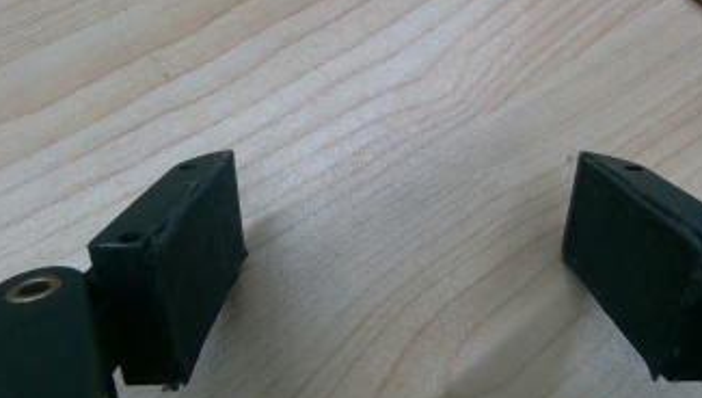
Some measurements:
Work out how far the spot at pixel [130, 154] is from the camera's viewpoint. (in cm)
11.5
Please verify whether the lens is less than 6 cm from the spot at pixel [405, 126]. (yes/no)
no
need distance the spot at pixel [361, 217] to the spot at pixel [344, 249]
(in cm)
0.9
Depth reading at the spot at pixel [361, 197]? (in cm)
10.8
